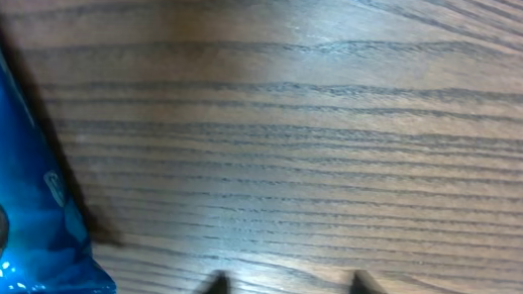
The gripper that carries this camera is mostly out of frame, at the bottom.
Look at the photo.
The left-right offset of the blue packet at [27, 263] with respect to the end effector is 9.4cm to the left.
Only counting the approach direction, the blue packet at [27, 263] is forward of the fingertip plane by 2.2cm.
